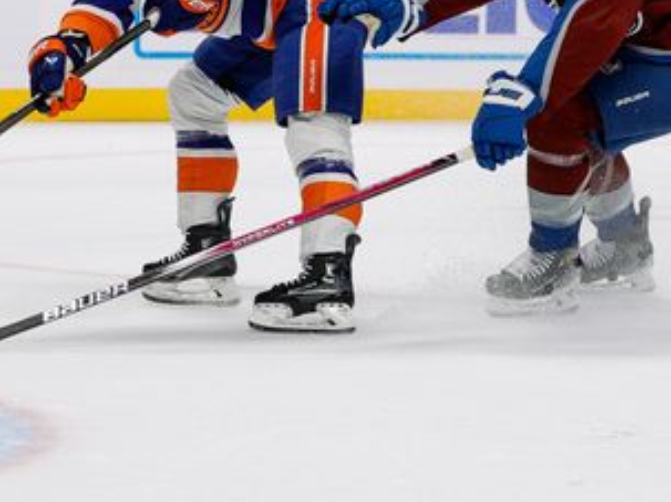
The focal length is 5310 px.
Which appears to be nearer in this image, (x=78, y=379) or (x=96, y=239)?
(x=78, y=379)

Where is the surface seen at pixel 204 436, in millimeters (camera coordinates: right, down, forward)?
(-202, 288, 8228)

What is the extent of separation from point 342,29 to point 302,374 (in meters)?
1.29

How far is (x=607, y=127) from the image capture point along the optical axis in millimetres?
11172

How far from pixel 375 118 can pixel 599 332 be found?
28.6ft

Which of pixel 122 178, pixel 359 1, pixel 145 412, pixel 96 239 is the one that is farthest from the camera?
pixel 122 178

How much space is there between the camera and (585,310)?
1114 cm

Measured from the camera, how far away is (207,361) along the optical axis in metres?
9.70

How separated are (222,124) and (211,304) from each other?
1.36ft

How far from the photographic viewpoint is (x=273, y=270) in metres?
12.3

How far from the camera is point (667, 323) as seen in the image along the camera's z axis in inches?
425

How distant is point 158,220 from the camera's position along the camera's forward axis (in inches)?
549

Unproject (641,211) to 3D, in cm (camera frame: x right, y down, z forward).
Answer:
(67, -9, 1167)

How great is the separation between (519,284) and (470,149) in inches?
30.7

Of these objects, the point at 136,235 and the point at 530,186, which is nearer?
the point at 530,186

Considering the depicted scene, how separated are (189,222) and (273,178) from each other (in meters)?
4.33

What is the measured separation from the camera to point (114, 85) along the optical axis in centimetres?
1884

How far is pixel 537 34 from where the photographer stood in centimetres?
1920

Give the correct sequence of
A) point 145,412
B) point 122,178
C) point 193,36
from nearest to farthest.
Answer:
1. point 145,412
2. point 122,178
3. point 193,36

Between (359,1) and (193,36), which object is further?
(193,36)

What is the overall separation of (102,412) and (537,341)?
1841mm

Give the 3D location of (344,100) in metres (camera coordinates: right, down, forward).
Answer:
(0.02, -0.30, 10.57)

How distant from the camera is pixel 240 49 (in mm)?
11098
